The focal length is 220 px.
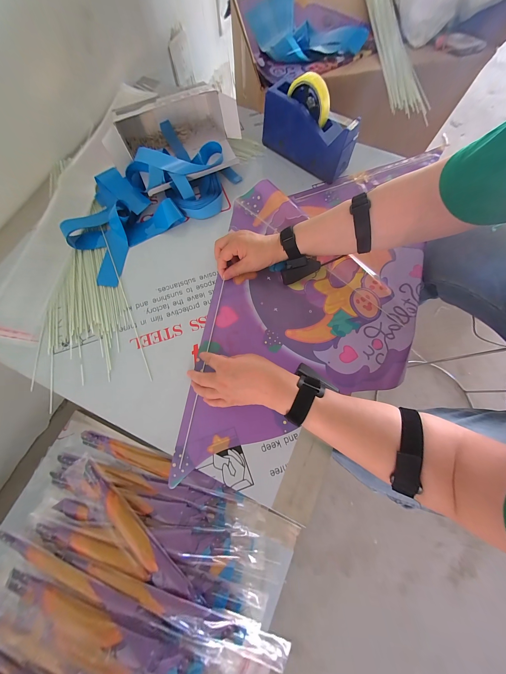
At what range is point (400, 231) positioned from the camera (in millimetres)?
315

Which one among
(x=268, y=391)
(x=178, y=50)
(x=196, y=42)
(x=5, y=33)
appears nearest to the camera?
(x=268, y=391)

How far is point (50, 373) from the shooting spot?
38.2cm

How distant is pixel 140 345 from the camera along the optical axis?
395 mm

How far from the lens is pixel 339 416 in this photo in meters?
0.26

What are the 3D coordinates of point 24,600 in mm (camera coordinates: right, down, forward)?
(-548, 634, 521)

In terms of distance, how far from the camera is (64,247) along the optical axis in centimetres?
44.5

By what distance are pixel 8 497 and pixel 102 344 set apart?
82.5 cm

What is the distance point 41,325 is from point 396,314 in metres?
0.66

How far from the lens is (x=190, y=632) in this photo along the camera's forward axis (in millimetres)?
520

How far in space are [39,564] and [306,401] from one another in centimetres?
83.6

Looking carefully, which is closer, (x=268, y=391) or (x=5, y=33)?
(x=268, y=391)

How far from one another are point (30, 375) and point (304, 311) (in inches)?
20.04

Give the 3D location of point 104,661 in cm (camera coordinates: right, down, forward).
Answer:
(-34.0, 74.4, 49.6)

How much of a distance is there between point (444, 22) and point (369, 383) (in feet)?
2.91

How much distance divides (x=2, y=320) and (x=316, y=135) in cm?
70.2

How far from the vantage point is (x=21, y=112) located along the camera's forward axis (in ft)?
1.56

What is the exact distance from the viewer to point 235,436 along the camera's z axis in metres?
0.35

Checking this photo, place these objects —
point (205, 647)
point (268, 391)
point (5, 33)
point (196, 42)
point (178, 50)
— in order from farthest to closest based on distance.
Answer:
point (196, 42), point (178, 50), point (205, 647), point (5, 33), point (268, 391)

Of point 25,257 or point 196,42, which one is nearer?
point 25,257

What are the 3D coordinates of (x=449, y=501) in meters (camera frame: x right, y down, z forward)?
(0.195, 0.163, 0.215)

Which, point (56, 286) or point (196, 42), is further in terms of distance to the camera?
point (196, 42)

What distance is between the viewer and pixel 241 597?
0.56 m
